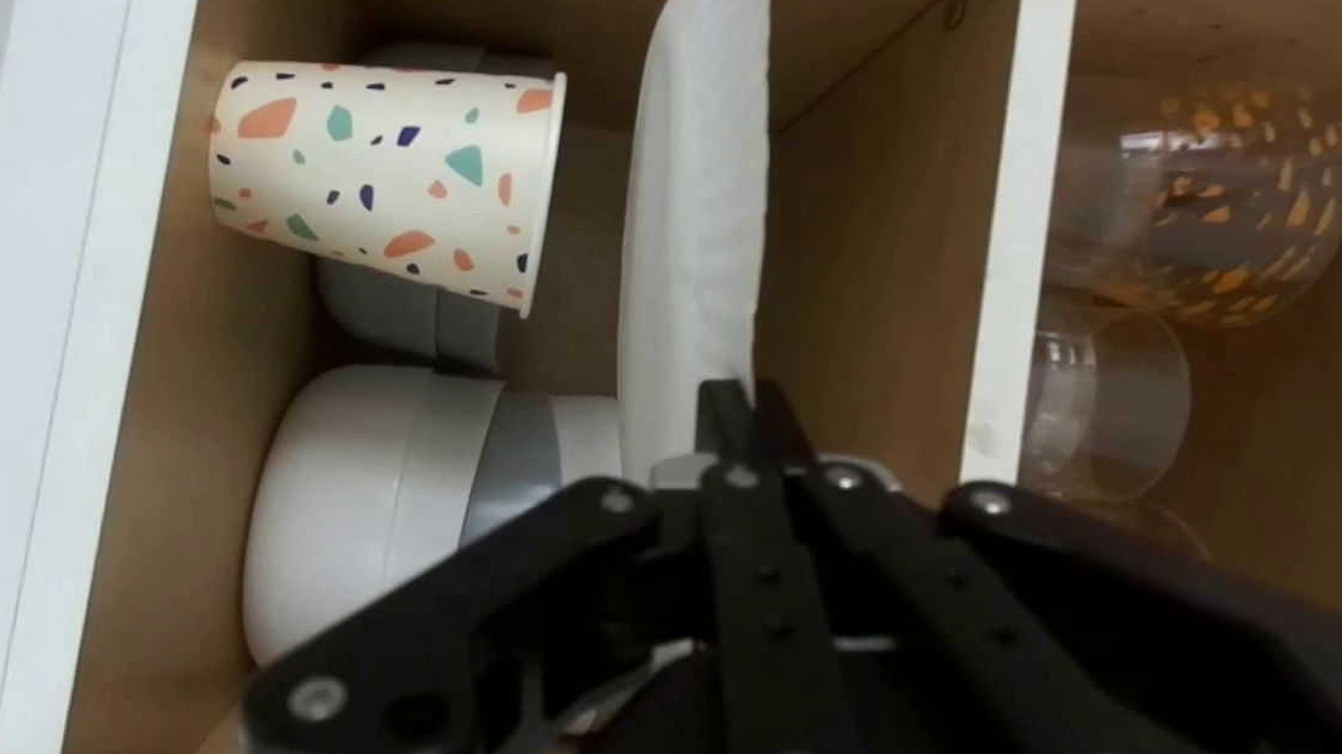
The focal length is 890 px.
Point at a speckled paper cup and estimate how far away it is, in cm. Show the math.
Pixel: (381, 165)
Edge pixels: (211, 145), (550, 196)
Apparent size = sqrt((550 - 211)**2 + (196 - 145)**2) = 343 px
Physical size ~ 11.3 cm
Distance = focal length * physical size / apparent size = 890 * 11.3 / 343 = 29.3 cm
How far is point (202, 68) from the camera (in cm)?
27.7
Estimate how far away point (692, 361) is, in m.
0.17
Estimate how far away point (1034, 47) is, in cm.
28.7
